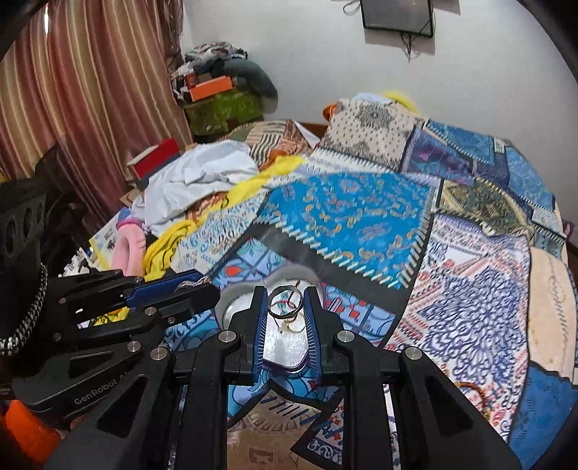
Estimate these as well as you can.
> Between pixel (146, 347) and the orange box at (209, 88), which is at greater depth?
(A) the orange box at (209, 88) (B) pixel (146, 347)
(A) the orange box at (209, 88)
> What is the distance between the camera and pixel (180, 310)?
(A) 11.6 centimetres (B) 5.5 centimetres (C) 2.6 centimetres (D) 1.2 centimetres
(A) 11.6 centimetres
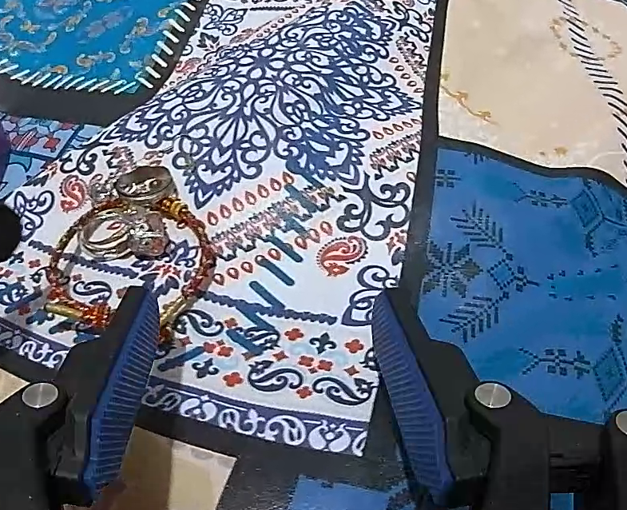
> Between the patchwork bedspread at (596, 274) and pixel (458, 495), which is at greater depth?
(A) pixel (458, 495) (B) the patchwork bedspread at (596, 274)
(B) the patchwork bedspread at (596, 274)
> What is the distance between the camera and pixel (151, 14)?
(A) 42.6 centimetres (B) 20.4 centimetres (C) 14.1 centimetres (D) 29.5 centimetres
(D) 29.5 centimetres
